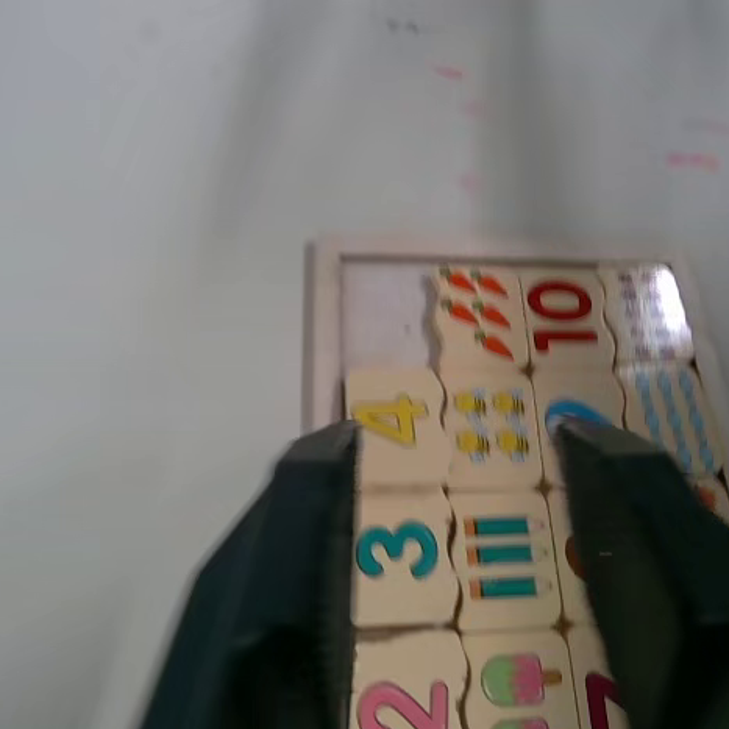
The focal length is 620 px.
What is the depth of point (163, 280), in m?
0.188
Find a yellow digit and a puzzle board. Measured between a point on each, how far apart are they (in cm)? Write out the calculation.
Yellow digit: pixel (387, 417), depth ~ 17.3 cm
Puzzle board: pixel (459, 347), depth ~ 18.6 cm
Difference across the image ~ 2.9 cm
Depth difference = 18.6 - 17.3 = 1.3 cm
Straight-line distance = sqrt(difference across the image**2 + depth difference**2) = sqrt(2.9**2 + 1.3**2) = 3.2 cm
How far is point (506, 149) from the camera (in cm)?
22.4
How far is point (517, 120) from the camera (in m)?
0.231
